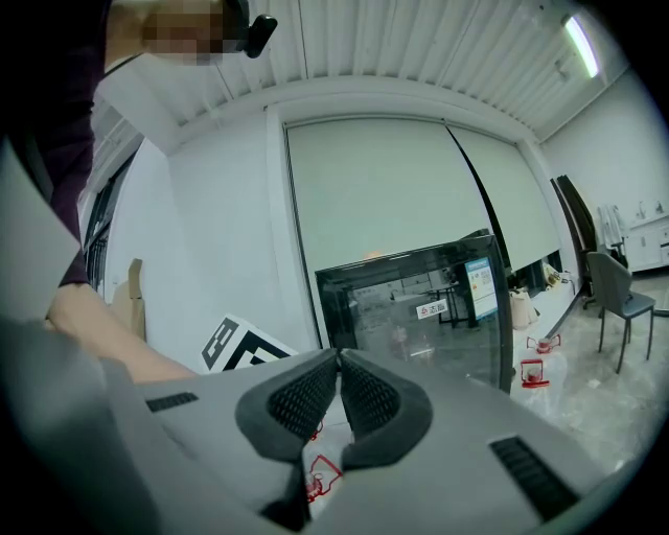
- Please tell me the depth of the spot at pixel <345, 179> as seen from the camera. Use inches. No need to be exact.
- Somewhere near 43 inches.
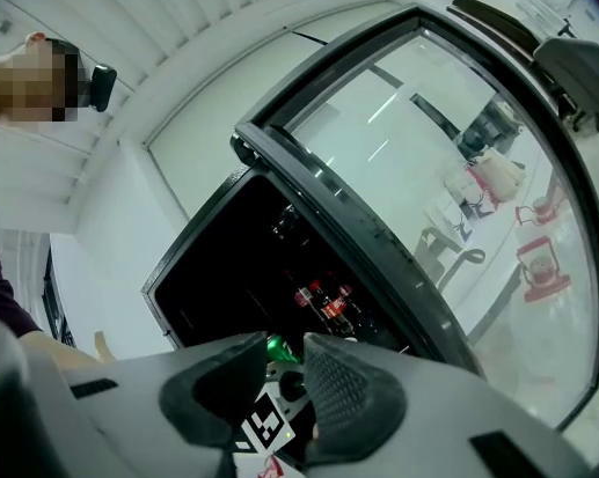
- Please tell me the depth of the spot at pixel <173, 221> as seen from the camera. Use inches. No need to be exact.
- Somewhere near 34 inches.
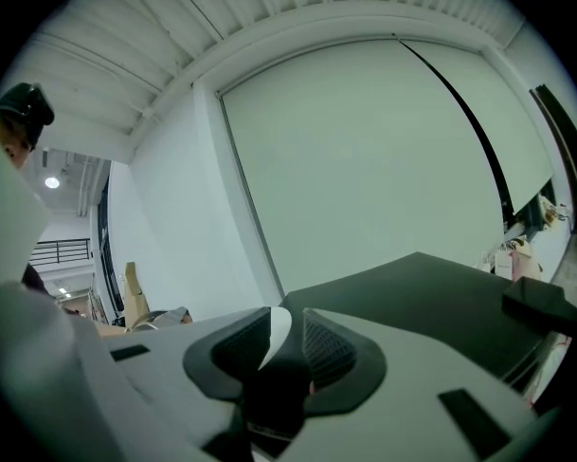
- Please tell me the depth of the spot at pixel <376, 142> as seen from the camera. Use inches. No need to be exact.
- Somewhere near 26 inches.
